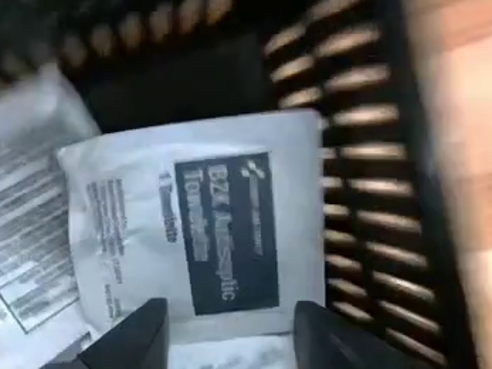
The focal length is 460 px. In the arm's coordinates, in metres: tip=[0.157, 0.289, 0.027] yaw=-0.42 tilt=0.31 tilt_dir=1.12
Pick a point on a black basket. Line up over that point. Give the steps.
Black basket: at (182, 53)
Going straight down, the gripper lands at: (230, 312)
Offset right in the picture ≈ -0.013 m
Offset up in the picture ≈ 0.071 m
Picture right, in the arm's axes = (cos(yaw), sin(yaw)) = (cos(-0.42), sin(-0.42)) = (0.913, -0.408)
Picture up, in the arm's axes = (-sin(yaw), cos(yaw)) = (0.408, 0.913)
Move = offset right × picture right + offset up × picture up = -0.013 × (0.913, -0.408) + 0.071 × (0.408, 0.913) = (0.017, 0.070) m
Goal = tip + move = (0.157, 0.289) + (0.017, 0.070) = (0.174, 0.359) m
Distance to move = √(0.017² + 0.070²) = 0.072 m
Lined up before the move (within 0.02 m)? 0.072 ≥ 0.02, so no
